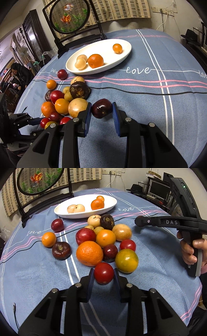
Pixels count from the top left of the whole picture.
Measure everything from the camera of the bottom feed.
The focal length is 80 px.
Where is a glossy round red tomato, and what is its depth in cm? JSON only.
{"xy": [103, 274], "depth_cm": 10.6}
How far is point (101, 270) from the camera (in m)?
0.109
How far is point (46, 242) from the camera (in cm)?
14.9
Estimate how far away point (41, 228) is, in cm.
21.3
